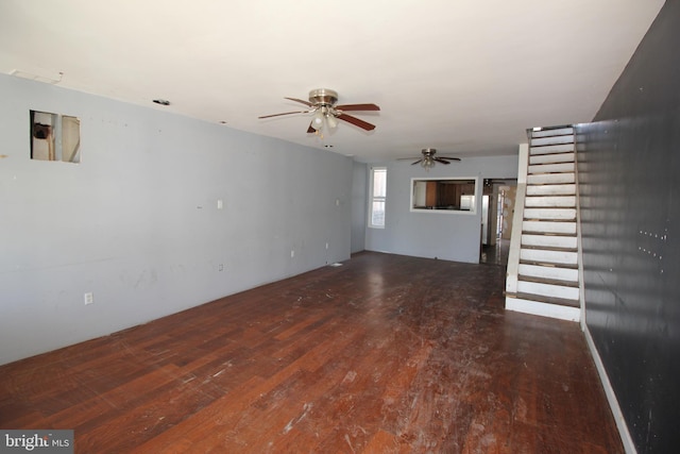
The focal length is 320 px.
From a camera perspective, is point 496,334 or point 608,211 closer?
point 608,211

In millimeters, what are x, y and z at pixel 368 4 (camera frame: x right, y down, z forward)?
(137, -1083, 1571)

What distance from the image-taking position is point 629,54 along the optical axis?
2.08 metres

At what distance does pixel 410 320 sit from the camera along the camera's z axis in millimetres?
3668

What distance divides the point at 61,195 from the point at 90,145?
52 cm

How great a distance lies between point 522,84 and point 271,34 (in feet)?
6.62

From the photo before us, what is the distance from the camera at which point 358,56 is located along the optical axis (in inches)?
83.9

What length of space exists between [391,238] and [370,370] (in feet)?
18.8

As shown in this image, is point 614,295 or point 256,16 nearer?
point 256,16

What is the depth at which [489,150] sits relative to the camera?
5.98m

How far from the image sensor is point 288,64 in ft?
7.43

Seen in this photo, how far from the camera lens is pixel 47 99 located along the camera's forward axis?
2.71 meters

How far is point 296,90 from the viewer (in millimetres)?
2809

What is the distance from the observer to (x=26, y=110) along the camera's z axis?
260 centimetres

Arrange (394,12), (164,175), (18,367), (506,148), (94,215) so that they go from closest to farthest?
(394,12), (18,367), (94,215), (164,175), (506,148)

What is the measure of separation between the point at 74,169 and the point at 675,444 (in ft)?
14.0

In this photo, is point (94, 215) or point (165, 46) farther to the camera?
point (94, 215)

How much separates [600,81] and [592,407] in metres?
2.43

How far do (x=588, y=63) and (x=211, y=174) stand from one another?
385 cm

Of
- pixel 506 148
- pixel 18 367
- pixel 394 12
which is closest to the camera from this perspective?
pixel 394 12

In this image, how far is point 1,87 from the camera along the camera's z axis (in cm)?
247

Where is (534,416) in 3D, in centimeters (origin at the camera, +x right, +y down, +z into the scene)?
(125, 121, 206)

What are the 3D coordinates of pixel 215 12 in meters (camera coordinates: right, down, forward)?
(-0.64, -1.11, 1.66)
